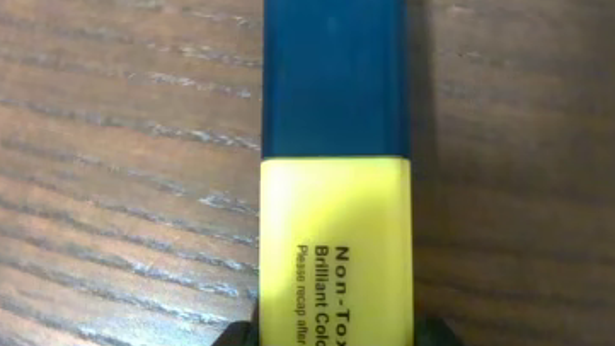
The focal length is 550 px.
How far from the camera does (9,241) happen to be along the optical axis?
112 mm

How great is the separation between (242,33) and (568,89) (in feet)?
0.21

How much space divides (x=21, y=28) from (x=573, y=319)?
12.2 cm

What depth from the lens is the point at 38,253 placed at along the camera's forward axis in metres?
0.11

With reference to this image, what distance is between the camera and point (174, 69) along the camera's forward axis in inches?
4.35

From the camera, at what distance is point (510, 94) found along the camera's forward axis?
0.10 m

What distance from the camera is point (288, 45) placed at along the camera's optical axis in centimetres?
8.8

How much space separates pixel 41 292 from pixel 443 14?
0.309 ft

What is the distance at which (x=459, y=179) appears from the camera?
4.00 inches

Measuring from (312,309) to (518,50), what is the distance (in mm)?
62

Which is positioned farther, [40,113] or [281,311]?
[40,113]

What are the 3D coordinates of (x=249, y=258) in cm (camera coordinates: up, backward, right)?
(-1.6, -10.6, -1.1)

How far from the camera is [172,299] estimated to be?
106 millimetres

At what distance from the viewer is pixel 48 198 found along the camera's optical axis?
0.11 meters

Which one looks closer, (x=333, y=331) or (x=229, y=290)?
(x=333, y=331)

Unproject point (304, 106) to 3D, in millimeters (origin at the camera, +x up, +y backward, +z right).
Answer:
(10, -87, 0)

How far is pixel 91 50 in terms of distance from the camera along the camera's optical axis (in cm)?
11.3

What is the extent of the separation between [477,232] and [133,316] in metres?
0.07

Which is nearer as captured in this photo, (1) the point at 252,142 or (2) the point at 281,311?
(2) the point at 281,311

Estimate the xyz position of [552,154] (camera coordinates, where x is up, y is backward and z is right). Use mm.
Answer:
(3, -100, 46)

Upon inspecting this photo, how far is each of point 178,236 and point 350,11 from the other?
53 mm
